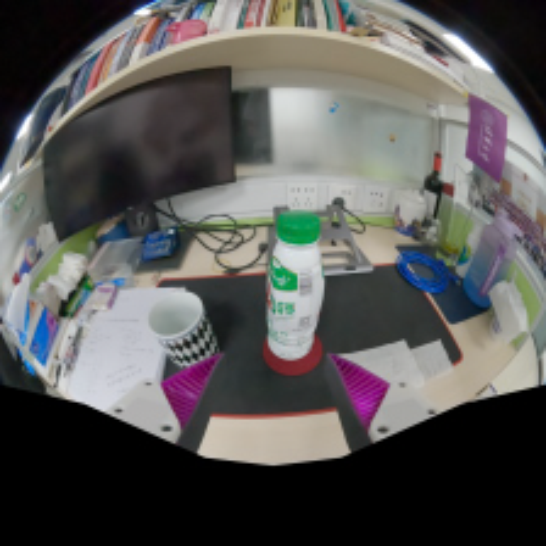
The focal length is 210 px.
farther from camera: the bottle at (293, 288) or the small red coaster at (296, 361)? small red coaster
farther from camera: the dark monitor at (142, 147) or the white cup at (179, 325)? dark monitor
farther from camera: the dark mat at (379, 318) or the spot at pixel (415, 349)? dark mat at (379, 318)
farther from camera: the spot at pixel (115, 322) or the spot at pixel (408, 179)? spot at pixel (408, 179)
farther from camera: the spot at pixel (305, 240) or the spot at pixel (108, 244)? spot at pixel (108, 244)
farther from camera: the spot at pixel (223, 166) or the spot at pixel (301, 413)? spot at pixel (223, 166)
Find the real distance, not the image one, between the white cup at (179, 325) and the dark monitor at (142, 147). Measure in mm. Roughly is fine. 404
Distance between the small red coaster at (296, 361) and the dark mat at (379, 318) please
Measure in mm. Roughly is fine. 170
